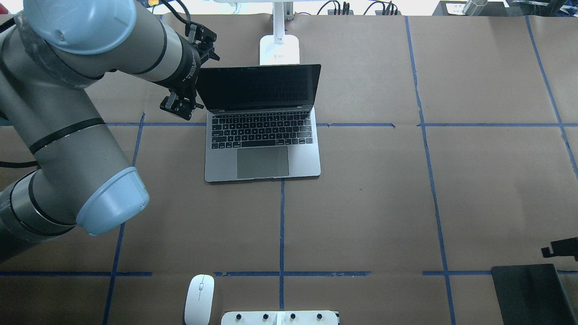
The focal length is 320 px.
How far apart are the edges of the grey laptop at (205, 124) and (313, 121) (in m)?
0.30
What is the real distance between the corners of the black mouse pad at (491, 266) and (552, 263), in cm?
14.3
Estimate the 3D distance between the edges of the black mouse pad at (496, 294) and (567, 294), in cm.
16.0
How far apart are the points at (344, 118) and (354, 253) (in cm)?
36.9
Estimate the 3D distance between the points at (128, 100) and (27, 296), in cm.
54.5
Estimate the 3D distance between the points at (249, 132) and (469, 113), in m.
0.64
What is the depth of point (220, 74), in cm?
93.3
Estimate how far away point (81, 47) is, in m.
0.28
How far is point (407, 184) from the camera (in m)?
0.84
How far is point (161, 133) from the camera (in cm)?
88.6
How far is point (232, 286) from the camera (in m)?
0.74
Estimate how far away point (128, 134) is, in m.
0.89
